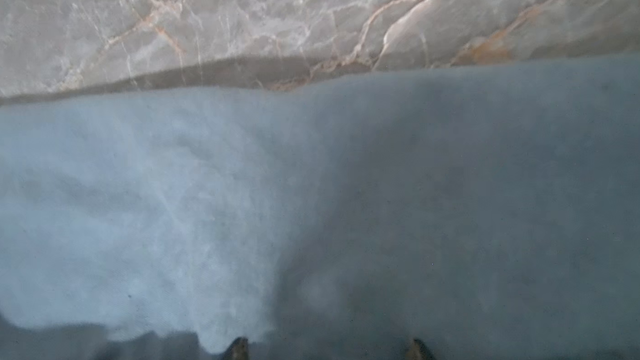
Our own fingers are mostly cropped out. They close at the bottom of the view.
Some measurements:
Operator: Looking at this wrist-camera photo, should the end effector go up or down to be pointed right at the cloth located at x=539, y=214?
A: up
B: down
Robot: A
Operator: How far to the side of the end effector does the cloth located at x=539, y=214 lie?
A: left by 6.0 cm
B: right by 6.0 cm
Robot: B
Operator: Approach-axis distance from fingertips to the cloth located at x=539, y=214, please.
Robot: 1.0 cm
